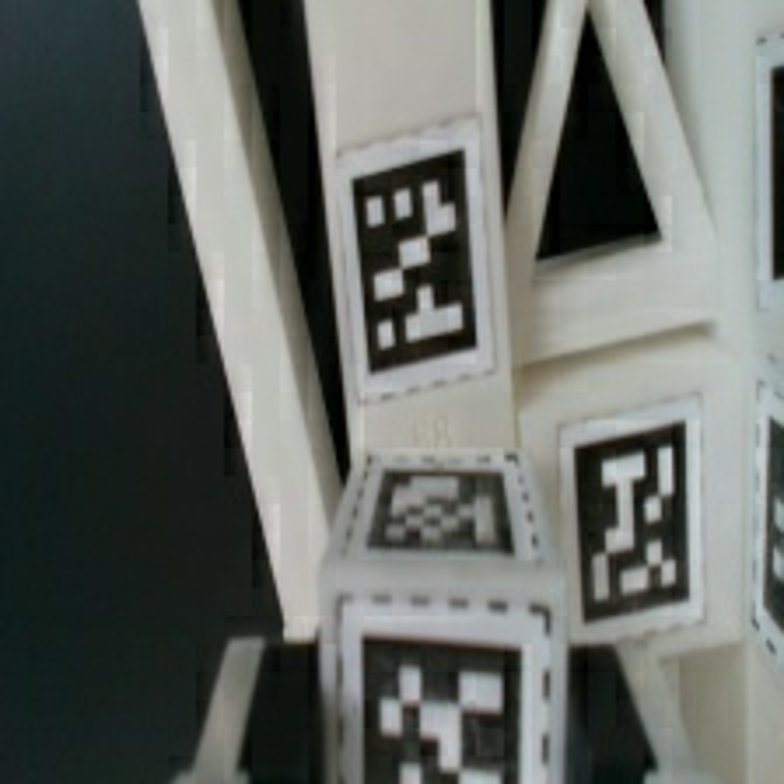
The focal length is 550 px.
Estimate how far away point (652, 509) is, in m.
0.104
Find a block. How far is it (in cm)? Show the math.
Pixel: (446, 624)
Endpoints: (323, 617), (561, 617)
Apparent size = 561 - 323 = 238 px
Physical size ≈ 2.9 cm
Distance = focal length · physical size / apparent size = 550 · 2.9 / 238 = 6.7 cm
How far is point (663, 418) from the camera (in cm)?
10.2
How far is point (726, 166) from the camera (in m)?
0.101
